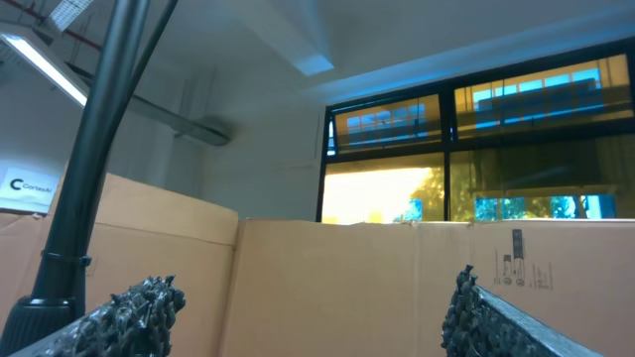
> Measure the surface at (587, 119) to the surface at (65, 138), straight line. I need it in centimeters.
458
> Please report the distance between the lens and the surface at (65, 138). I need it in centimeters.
328
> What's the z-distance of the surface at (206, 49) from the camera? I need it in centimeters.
333
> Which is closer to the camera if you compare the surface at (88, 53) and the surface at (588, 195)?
surface at (588, 195)
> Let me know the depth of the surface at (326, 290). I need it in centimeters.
97
